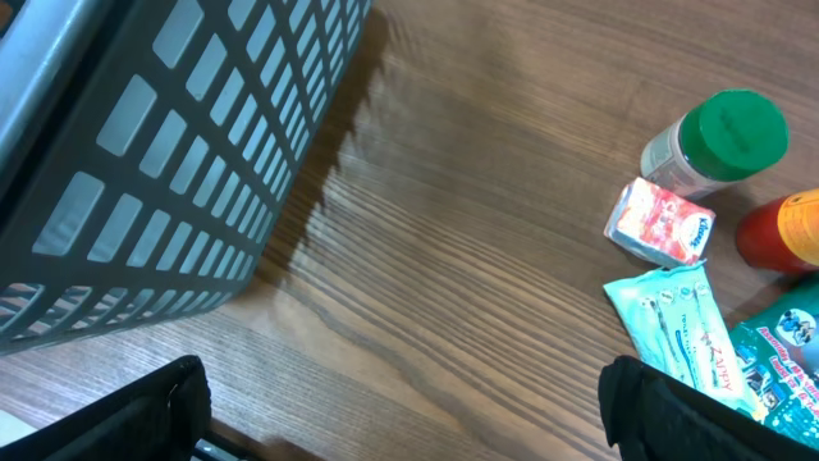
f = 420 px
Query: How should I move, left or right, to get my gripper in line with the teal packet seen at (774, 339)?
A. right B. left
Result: A
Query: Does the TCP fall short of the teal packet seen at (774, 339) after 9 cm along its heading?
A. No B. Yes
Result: B
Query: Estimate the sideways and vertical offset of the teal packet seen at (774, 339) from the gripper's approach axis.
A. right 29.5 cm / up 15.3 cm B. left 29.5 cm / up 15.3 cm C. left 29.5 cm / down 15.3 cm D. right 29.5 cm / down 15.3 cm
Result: D
